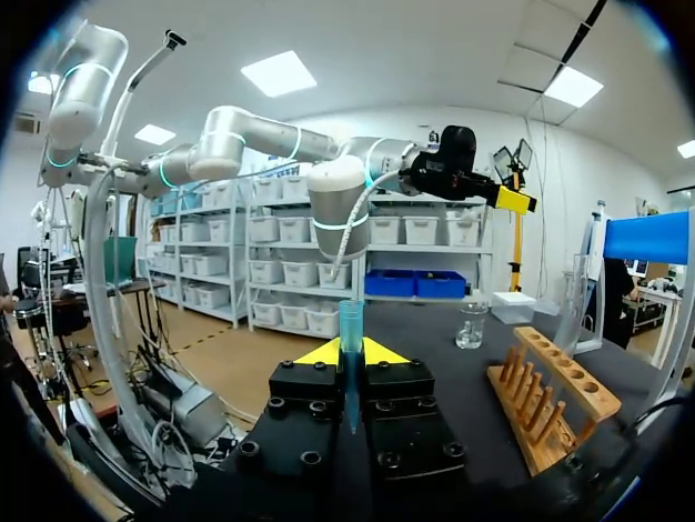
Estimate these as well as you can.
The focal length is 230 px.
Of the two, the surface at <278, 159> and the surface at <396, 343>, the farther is the surface at <278, 159>.
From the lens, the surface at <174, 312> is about 254 centimetres away.
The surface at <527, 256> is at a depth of 197 centimetres.
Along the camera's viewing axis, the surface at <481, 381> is 29 centimetres out.
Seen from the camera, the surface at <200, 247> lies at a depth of 295 centimetres.
